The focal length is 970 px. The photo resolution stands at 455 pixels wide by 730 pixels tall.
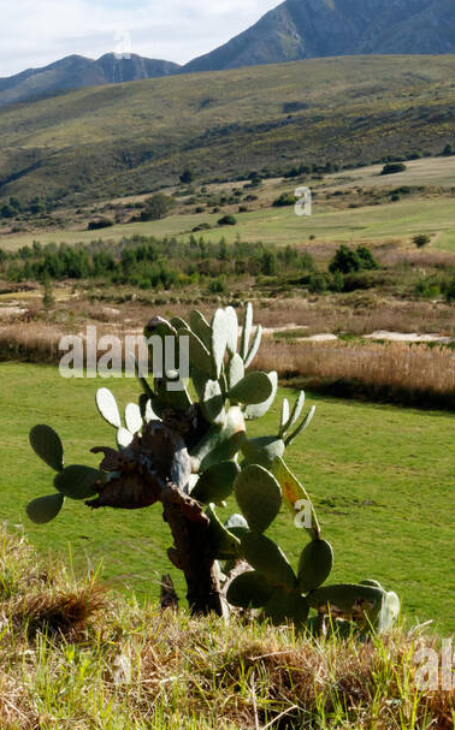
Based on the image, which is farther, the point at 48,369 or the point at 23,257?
the point at 23,257

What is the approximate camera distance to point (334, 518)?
920 centimetres

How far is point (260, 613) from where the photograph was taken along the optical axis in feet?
14.6

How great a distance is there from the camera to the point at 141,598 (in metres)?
6.28

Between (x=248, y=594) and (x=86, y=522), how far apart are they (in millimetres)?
4928

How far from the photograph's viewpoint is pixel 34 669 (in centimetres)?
297

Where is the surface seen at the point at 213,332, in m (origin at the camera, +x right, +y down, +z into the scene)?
(-0.07, -0.15, 4.60)

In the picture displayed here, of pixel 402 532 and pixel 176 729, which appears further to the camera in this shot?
pixel 402 532

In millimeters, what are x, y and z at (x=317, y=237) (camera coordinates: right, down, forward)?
(5182, -7468, 58817)

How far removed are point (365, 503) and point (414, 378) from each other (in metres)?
6.81

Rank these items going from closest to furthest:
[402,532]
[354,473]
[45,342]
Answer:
[402,532] → [354,473] → [45,342]

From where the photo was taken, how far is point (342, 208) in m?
74.6

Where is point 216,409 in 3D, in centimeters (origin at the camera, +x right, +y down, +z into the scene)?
(-6, 21, 453)

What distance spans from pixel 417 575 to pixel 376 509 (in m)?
2.19

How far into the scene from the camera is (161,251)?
52.7 metres

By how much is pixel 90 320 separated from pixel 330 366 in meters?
12.1

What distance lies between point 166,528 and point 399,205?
65451 millimetres

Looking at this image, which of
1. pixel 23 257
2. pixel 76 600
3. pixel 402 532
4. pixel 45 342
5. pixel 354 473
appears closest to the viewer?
pixel 76 600

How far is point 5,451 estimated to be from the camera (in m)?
12.1

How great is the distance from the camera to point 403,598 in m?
6.86

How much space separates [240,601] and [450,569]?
3.79 metres

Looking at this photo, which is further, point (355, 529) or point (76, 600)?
point (355, 529)

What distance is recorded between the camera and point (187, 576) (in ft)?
14.5
